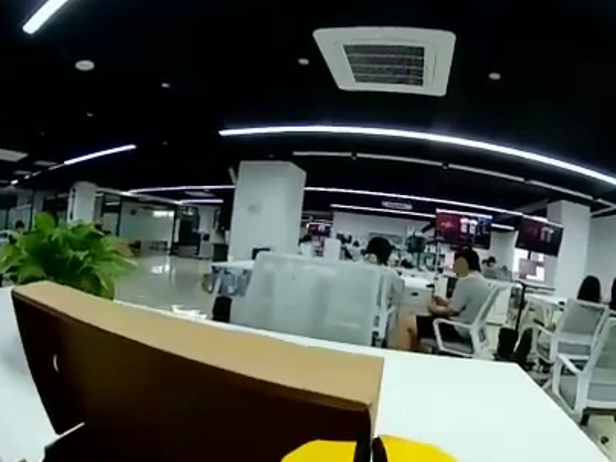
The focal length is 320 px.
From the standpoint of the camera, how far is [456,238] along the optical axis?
3.13 m

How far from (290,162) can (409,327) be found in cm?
371.2

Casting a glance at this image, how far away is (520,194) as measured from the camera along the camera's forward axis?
14.695 ft

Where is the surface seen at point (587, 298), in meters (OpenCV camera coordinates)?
(2.256, 0.436, 1.837)

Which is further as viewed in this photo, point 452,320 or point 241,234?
point 241,234

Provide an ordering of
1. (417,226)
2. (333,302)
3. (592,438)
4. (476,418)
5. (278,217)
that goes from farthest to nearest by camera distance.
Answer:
1. (278,217)
2. (417,226)
3. (592,438)
4. (333,302)
5. (476,418)

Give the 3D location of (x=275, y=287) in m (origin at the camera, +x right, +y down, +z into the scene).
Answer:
(-0.114, 0.191, 1.093)

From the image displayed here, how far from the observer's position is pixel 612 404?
35.86 inches

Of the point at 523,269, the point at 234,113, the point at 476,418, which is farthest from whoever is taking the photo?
the point at 234,113

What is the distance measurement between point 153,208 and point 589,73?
6130 mm

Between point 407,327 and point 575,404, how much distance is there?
1579 millimetres

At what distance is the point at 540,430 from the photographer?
38.5 centimetres

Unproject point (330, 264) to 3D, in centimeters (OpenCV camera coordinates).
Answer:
(7.5, 11.3, 108.0)

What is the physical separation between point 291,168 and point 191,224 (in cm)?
192.1

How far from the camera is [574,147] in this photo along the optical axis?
107.68 inches

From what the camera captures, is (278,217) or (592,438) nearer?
(592,438)

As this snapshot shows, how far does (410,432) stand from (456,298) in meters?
2.25

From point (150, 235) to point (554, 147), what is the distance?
6.17m

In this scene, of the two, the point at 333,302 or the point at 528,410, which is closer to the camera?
the point at 528,410

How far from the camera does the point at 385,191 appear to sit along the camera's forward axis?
15.805 feet

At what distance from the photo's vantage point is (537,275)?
2861 mm

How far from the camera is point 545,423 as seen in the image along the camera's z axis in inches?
16.07

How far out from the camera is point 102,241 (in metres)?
0.66
